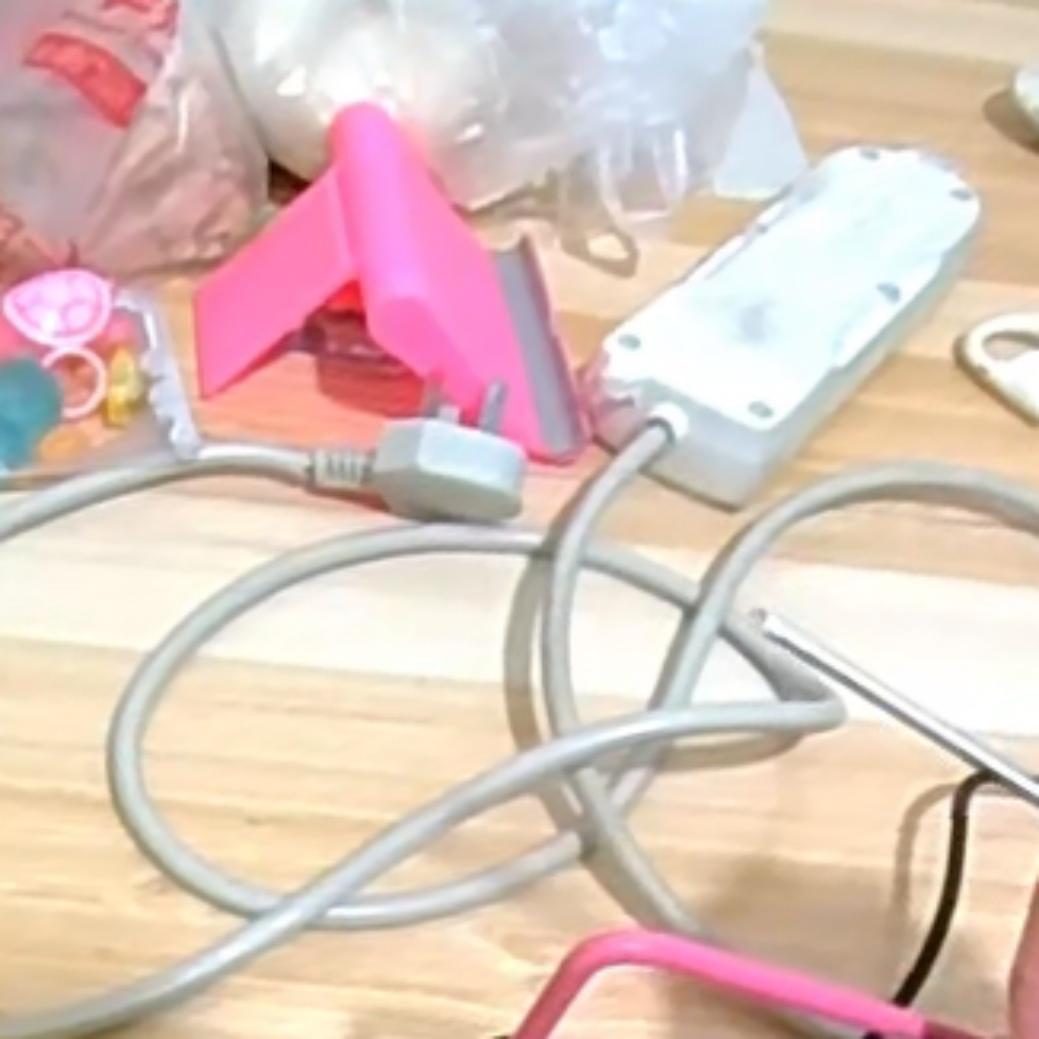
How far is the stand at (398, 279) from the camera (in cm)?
50.5
